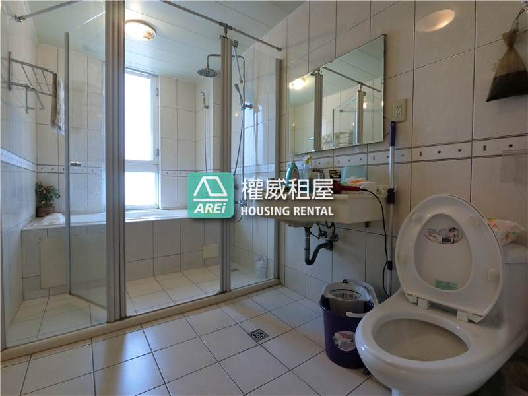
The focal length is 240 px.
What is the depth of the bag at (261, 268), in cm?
235.7
